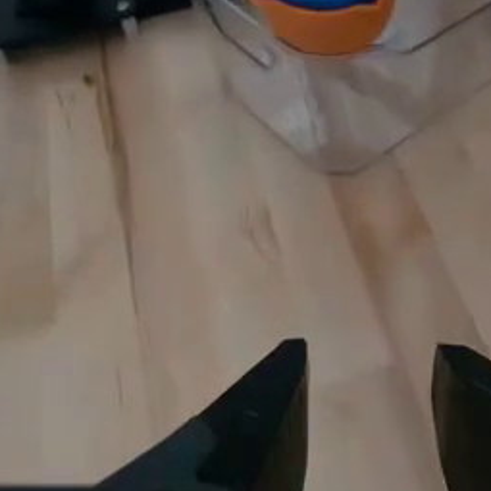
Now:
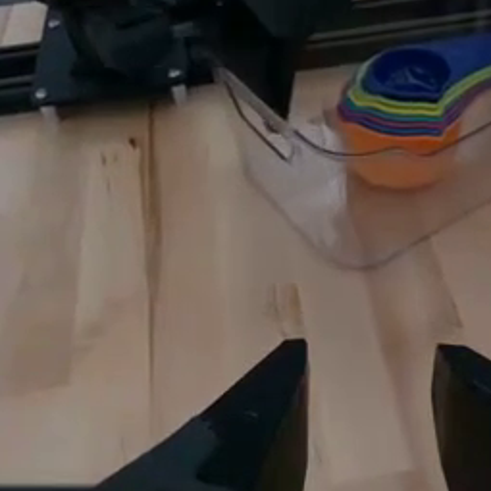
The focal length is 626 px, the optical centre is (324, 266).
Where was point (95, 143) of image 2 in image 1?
[49, 84]
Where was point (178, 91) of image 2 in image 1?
[128, 24]
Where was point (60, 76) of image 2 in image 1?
[5, 17]
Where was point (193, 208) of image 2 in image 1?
[158, 141]
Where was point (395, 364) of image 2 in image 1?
[371, 271]
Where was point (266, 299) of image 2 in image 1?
[241, 222]
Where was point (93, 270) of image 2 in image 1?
[65, 210]
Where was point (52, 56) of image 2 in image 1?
out of view
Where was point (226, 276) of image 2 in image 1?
[198, 203]
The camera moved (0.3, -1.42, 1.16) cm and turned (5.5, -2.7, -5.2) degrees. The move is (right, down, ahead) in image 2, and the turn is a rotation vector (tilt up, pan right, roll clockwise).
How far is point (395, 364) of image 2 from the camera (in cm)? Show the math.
In image 1: (371, 271)
Lens distortion: small
Corrected for the turn = (371, 271) rotated by (-5.5, 2.7, 5.2) degrees = (398, 337)
Parallax in y = 337 - 364 = -27 px
Pixels from centre = 337 - 266 = 71 px
Depth = (focal length * move down - pixels from centre * move ahead) / parallax = (626 * (-1.42) - 71 * 1.16) / (-27) = (-888.92 - 82.36) / (-27) = -971.28 / (-27) = 36.0 cm
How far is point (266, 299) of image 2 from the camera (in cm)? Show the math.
In image 1: (241, 222)
Lens distortion: small
Corrected for the turn = (241, 222) rotated by (-5.5, 2.7, 5.2) degrees = (273, 276)
Parallax in y = 276 - 299 = -23 px
Pixels from centre = 276 - 266 = 10 px
Depth = (focal length * move down - pixels from centre * move ahead) / parallax = (626 * (-1.42) - 10 * 1.16) / (-23) = (-888.92 - 11.6) / (-23) = -900.52 / (-23) = 39.2 cm
